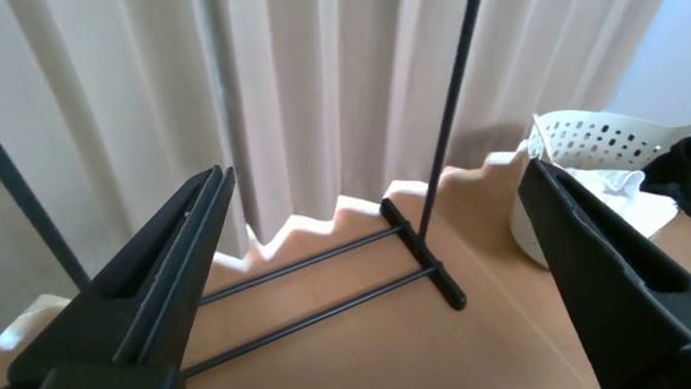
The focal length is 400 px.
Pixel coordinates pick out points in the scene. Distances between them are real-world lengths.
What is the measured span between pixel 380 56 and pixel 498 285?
0.679 metres

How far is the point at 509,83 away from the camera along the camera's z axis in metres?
1.200

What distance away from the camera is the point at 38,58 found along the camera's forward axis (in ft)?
2.081

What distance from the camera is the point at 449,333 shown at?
0.985 m

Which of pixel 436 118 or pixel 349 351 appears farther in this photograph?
pixel 436 118

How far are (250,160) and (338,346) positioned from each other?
0.484 metres

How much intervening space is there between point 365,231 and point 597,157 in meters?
0.740

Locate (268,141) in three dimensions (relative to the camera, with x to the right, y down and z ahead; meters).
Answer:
(-0.181, -0.125, 0.938)

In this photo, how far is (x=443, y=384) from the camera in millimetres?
894

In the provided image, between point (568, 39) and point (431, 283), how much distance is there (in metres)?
0.853

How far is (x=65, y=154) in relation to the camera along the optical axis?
759 millimetres

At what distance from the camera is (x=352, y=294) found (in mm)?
1058

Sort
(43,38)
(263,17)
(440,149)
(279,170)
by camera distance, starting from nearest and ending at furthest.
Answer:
1. (43,38)
2. (263,17)
3. (440,149)
4. (279,170)

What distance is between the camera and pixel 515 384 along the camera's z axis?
0.898 meters

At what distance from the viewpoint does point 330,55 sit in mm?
893

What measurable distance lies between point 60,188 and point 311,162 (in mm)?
545

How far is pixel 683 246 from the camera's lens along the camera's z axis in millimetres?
1212

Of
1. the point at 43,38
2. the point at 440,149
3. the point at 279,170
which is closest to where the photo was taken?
the point at 43,38

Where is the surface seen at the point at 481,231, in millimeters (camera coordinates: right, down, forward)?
(418, 115, 1231)

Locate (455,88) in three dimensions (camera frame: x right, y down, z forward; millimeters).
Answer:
(218, -210, 791)

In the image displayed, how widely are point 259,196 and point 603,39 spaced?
120.5 cm

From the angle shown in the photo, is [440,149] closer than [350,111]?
Yes
